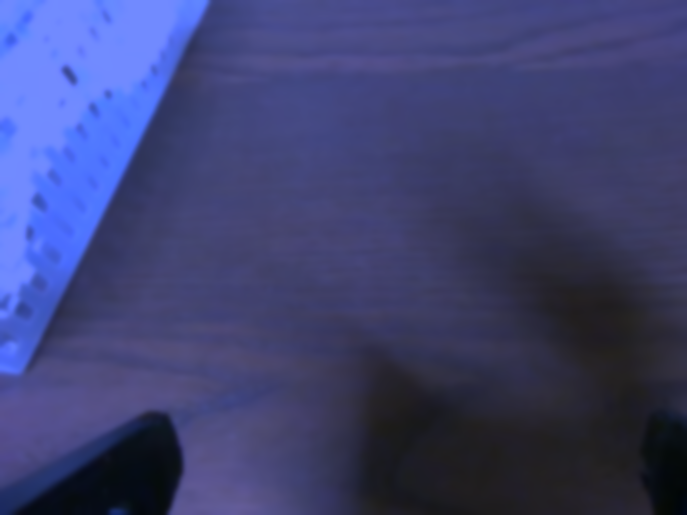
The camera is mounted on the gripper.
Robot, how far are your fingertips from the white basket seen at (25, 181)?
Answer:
19.3 centimeters
